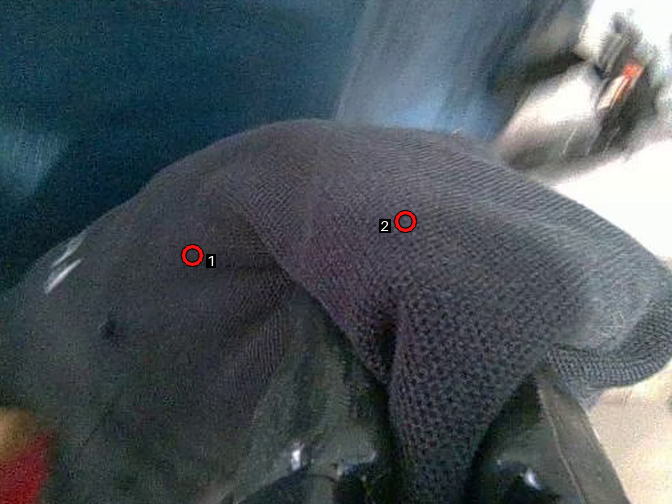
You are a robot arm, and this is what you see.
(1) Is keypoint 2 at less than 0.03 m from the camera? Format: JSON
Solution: {"result": false}
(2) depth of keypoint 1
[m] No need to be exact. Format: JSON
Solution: {"result_m": 0.12}
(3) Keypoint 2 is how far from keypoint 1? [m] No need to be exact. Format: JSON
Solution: {"result_m": 0.06}
